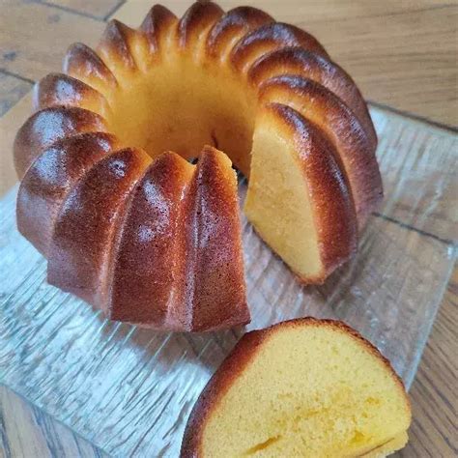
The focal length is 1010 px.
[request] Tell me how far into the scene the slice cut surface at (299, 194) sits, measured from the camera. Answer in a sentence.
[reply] The camera is 495 millimetres from the slice cut surface at (299, 194).
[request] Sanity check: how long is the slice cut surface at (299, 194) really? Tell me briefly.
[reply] Probably 90 millimetres.
